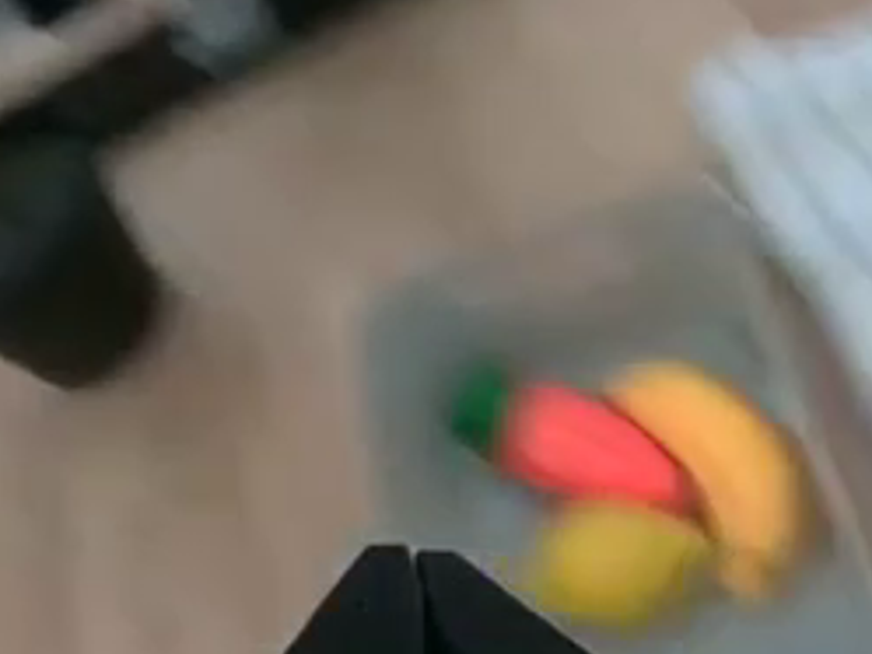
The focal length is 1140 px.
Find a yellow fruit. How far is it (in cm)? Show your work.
Location: (688, 407)
Edges: (666, 364), (788, 568)
Apparent size = √((788 − 666)² + (568 − 364)²) = 238 px
True size ≈ 7.8 cm
Distance = focal length × true size / apparent size = 1140 × 7.8 / 238 = 37.4 cm
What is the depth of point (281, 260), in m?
0.543
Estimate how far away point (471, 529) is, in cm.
42.9
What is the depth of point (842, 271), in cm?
39.2
